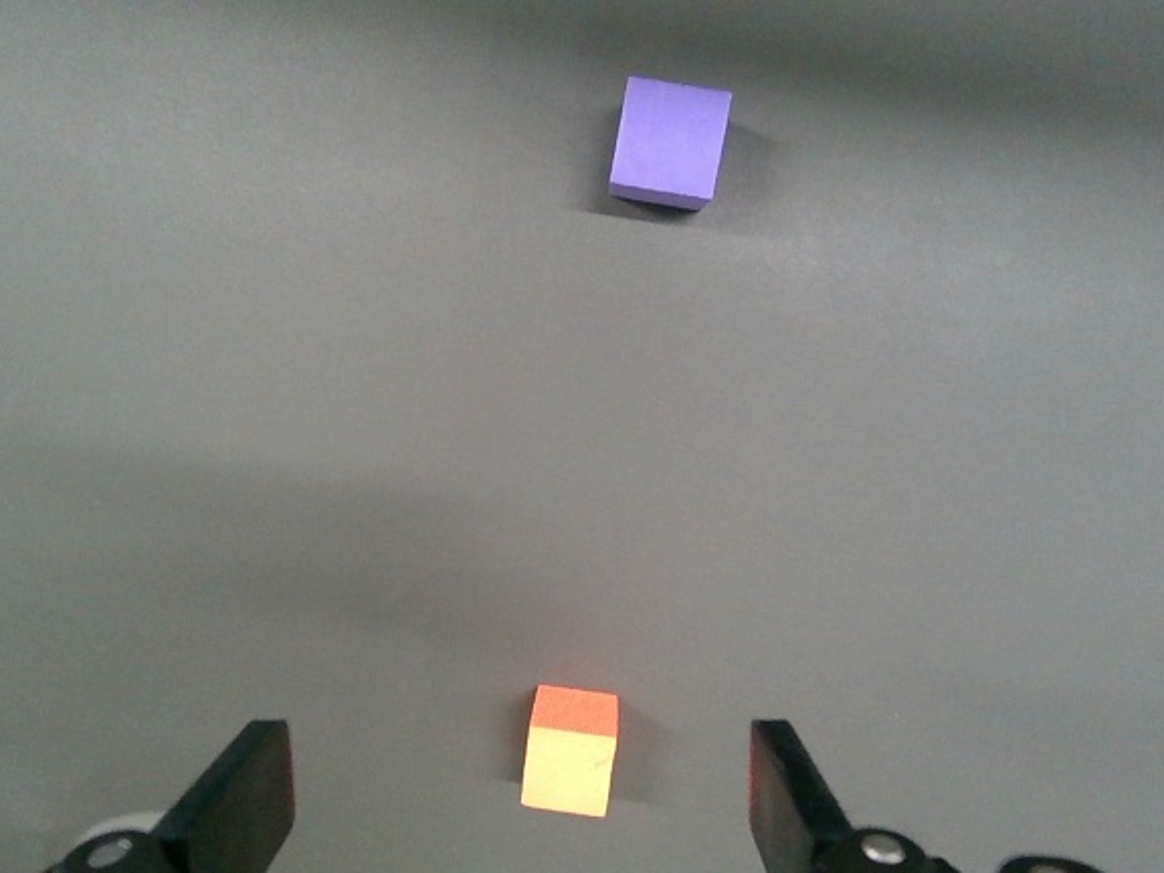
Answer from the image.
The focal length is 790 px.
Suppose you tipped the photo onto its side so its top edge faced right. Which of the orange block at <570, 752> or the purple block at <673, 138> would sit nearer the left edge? the orange block
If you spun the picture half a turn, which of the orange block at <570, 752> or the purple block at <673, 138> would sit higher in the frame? the orange block
